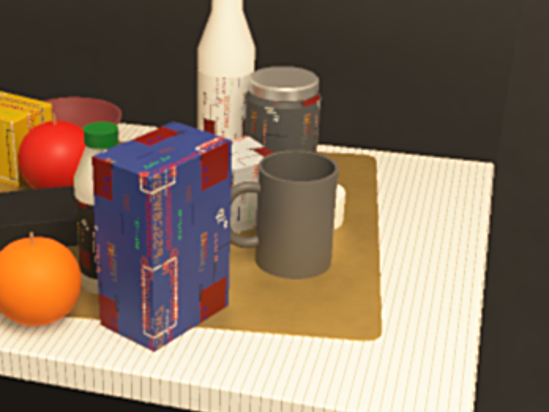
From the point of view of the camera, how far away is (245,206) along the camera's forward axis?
1.00 meters

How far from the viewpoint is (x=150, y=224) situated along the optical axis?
763 mm

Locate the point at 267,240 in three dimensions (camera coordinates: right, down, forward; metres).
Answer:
(-0.007, 0.032, 0.926)

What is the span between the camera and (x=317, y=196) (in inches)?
35.42

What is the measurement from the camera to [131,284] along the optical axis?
801mm

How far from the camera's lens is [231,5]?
1.06 m

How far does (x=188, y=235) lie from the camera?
2.641ft

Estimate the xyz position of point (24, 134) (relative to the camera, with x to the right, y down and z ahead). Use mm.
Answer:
(-267, -77, 1071)

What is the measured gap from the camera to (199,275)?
83.4cm

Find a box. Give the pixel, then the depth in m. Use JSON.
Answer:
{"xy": [24, 217], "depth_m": 0.958}

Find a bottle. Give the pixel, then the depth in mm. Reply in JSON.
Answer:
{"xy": [224, 54], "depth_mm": 1065}

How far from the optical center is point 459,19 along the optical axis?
1382mm

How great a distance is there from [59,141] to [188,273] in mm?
284
